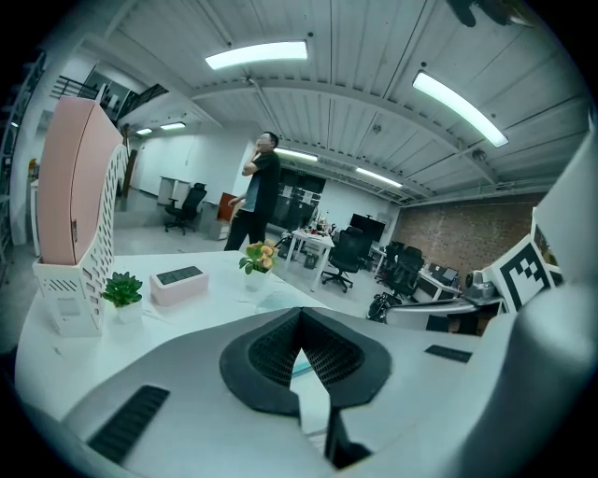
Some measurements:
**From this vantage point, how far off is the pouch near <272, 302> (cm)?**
28.5

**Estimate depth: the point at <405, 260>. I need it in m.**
2.257

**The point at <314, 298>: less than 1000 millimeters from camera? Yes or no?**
no

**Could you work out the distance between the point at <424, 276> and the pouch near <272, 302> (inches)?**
108.9

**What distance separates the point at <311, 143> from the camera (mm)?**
3117

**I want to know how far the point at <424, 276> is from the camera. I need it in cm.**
189.3

